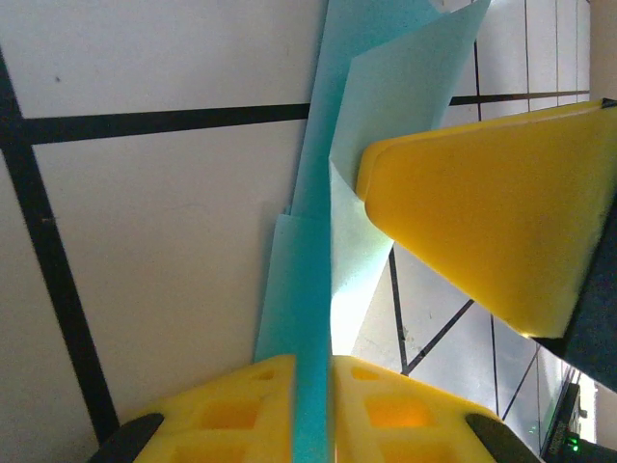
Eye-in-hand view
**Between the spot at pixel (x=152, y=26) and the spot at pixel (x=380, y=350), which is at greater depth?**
the spot at pixel (x=380, y=350)

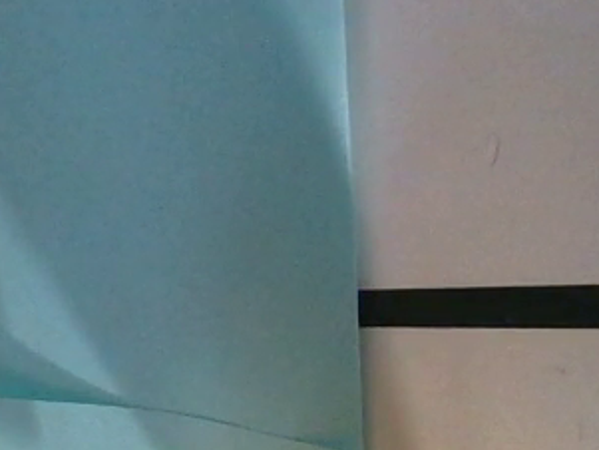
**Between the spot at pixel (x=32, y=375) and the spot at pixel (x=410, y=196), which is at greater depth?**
the spot at pixel (x=32, y=375)

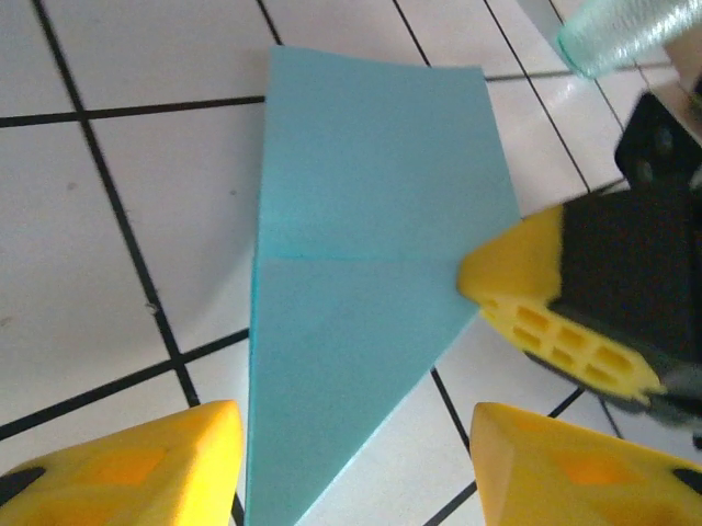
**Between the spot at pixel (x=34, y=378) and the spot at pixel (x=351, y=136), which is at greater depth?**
the spot at pixel (x=351, y=136)

